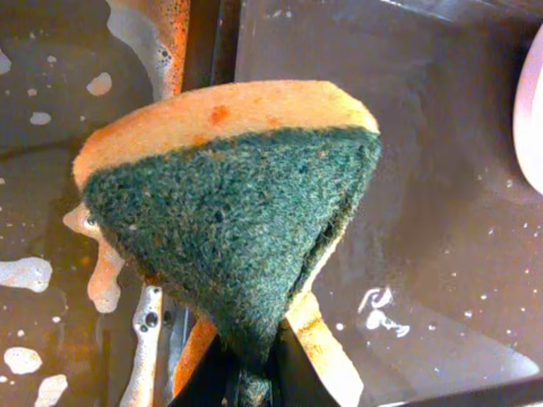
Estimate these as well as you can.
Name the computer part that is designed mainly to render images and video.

The graphics card (GPU)

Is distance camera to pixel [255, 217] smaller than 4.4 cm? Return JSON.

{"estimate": false}

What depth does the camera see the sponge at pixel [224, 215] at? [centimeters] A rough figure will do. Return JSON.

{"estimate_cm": 7}

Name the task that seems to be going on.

Cleaning or washing up

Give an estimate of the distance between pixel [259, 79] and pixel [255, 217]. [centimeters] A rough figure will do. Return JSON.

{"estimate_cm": 14}

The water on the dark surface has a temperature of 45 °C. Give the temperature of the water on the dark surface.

The water is at 45 °C.

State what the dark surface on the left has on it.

There are patches of soapy foam on the dark surface.

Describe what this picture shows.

A black gripper holds a folded orange and green sponge above a dark, wet surface spotted with soapy suds, with part of a pale, rounded object at the right edge.

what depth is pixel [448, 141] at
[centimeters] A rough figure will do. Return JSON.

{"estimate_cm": 25}

